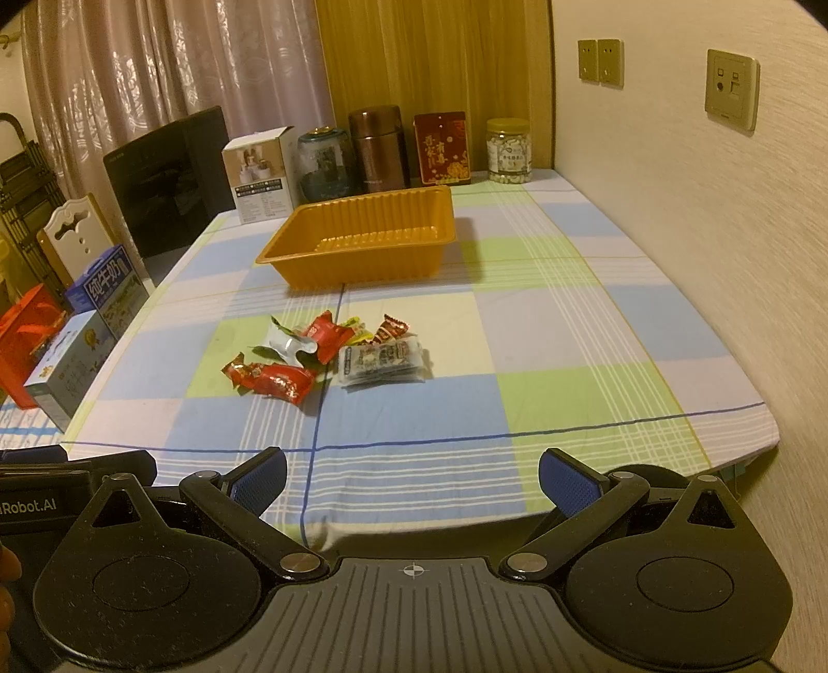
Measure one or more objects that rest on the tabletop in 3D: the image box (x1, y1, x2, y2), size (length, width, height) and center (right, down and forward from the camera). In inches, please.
clear plastic snack packet: [338, 335, 424, 387], [3.3, 2.0, 0.9], [-1.3, 0.9, 15.5] in

